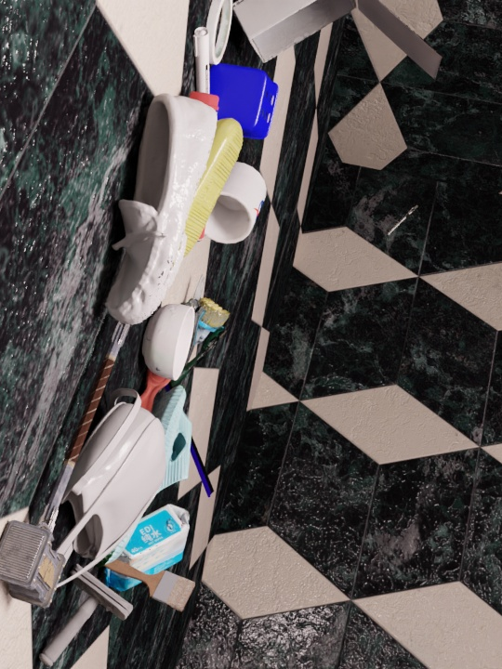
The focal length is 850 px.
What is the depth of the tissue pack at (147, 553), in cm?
126.2
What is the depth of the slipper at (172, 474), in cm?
116.7
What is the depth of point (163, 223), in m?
0.856
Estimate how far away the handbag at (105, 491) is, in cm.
98.9
